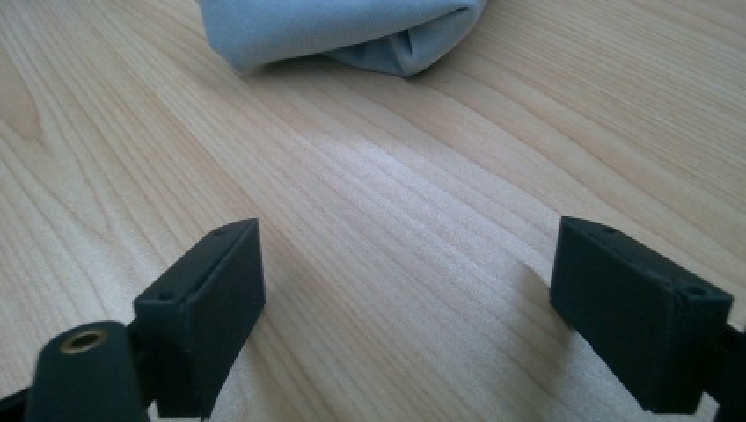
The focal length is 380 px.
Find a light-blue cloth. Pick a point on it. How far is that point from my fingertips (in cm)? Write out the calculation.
Where the fingertips would meet: at (402, 233), depth ≈ 11.2 cm
Light-blue cloth: at (352, 30), depth ≈ 11.7 cm
Ahead = object depth − fingertip depth = 11.7 − 11.2 = 0.5 cm
Right of the fingertips ≈ -1.5 cm
Down from the fingertips ≈ -6.2 cm
Distance = √(ahead² + right² + down²) = √(0.5² + (-1.5)² + (-6.2)²) = 6.4 cm
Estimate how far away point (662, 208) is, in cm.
11.3
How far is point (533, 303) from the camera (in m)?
0.099
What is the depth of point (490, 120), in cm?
13.0
